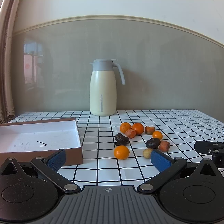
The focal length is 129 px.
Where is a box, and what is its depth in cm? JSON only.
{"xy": [28, 155], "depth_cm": 23.7}
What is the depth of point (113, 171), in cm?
26.5
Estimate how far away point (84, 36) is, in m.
0.61
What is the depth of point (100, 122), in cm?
54.2
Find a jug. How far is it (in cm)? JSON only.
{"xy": [103, 87], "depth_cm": 58.0}
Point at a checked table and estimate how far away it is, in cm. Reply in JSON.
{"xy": [177, 120], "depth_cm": 56.4}
